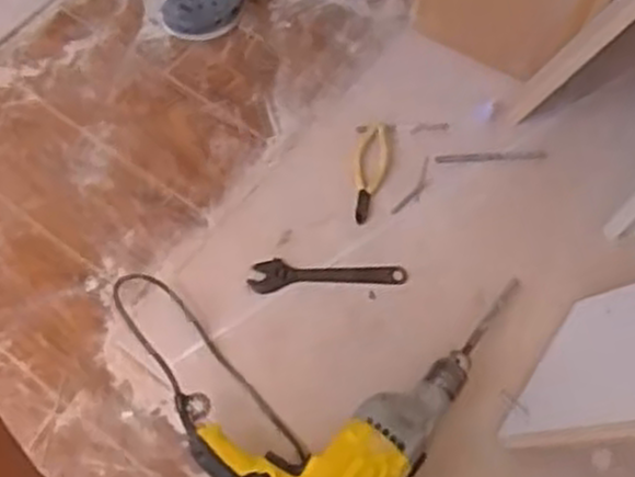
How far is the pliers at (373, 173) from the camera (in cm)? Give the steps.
Edge pixels: (375, 124), (366, 222)
True size across the view ≈ 13.4 cm
Apparent size = √((375 − 366)² + (222 − 124)²) = 98 px
Focal length ≈ 880 px
Distance from the camera = focal length × true size ÷ apparent size = 880 × 13.4 ÷ 98 = 120.3 cm
